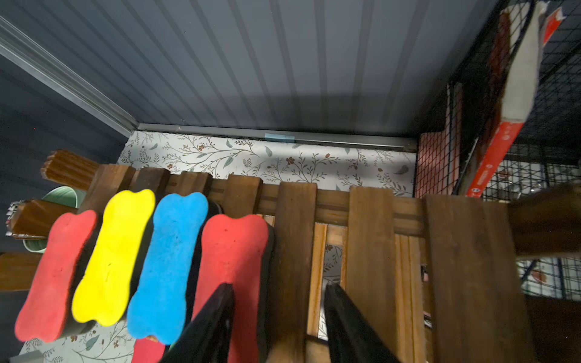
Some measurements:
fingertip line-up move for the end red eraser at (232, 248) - Left 2.6 cm; up 1.2 cm
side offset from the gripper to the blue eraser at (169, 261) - Left 6.1 cm
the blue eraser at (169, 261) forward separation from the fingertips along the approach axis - 1.7 cm
